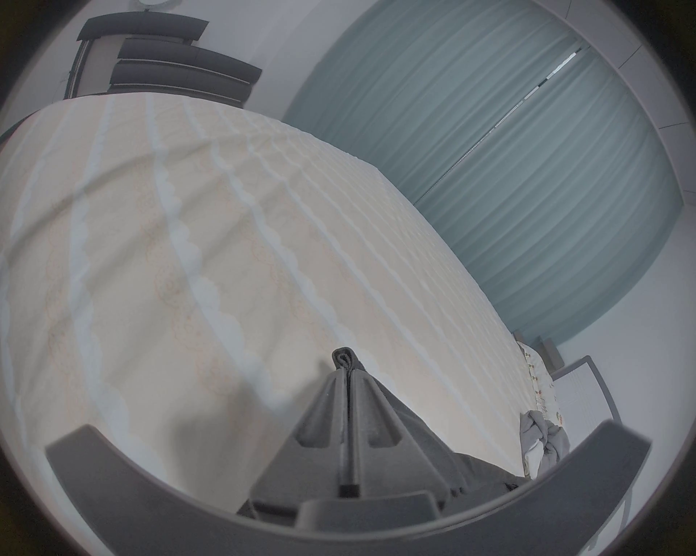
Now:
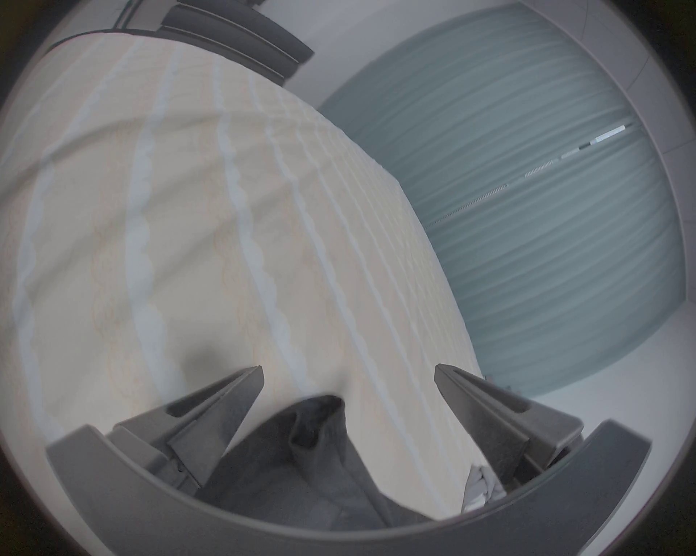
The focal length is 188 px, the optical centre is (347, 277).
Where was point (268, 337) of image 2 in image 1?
[299, 292]
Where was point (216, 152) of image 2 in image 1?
[218, 169]
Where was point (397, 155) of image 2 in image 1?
[369, 143]
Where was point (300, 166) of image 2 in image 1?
[286, 169]
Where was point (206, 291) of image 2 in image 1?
[242, 263]
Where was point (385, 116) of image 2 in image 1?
[347, 110]
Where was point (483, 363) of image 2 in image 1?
[507, 320]
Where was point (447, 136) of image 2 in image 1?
[411, 112]
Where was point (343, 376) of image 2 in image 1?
[369, 321]
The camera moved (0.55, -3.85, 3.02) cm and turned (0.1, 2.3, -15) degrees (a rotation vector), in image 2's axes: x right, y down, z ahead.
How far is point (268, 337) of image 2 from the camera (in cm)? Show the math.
Match in image 1: (299, 292)
Lens distortion: small
Corrected for the turn = (299, 292) rotated by (-0.1, -2.3, 15) degrees = (289, 278)
Disparity in y = 278 - 337 = -59 px
Pixels from centre = 278 - 277 = 1 px
Depth = (focal length · move down - pixels from centre · move ahead) / disparity = (188 · (-3.85) - 1 · 3.02) / (-59) = (-723.8 - 3.02) / (-59) = -726.82 / (-59) = 12.3 cm
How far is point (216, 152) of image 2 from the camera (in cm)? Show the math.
Match in image 1: (218, 169)
Lens distortion: too large to triangulate
Depth ≈ 12.7 cm
